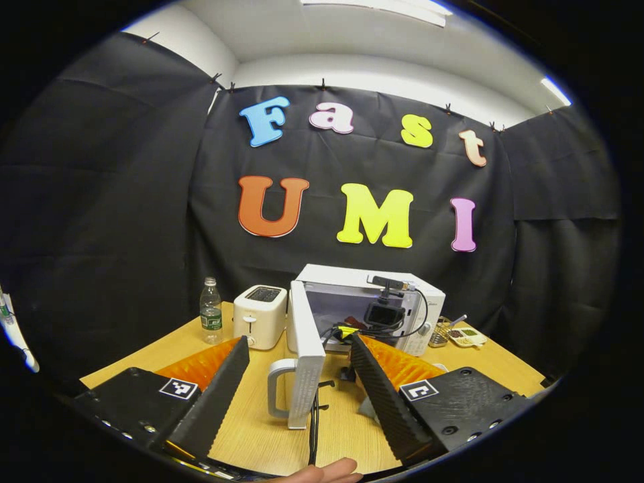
Input: What's the range from the camera to the spot at pixel (209, 165)? Tell me briefly.
Output: Somewhere near 82.3 centimeters.
Input: What's the range from the camera to the spot at pixel (153, 274)? Tell me briefly.
Output: Somewhere near 64.9 centimeters.
Input: What's the range from the camera to the spot at pixel (155, 143)? Tell me briefly.
Output: Somewhere near 56.4 centimeters.
Input: What's the range from the camera to the spot at pixel (181, 249)? Tell me briefly.
Output: Somewhere near 77.7 centimeters.
Input: What's the range from the camera to the spot at pixel (459, 155)? Tell me briefly.
Output: Somewhere near 88.0 centimeters.
